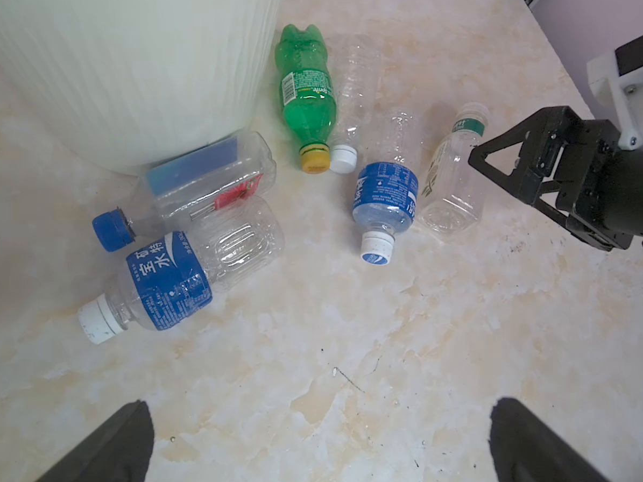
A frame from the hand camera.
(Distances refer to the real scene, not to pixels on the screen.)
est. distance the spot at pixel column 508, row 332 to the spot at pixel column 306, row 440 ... 9.6 in
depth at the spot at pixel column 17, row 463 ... 10.5 in
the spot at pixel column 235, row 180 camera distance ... 12.8 in
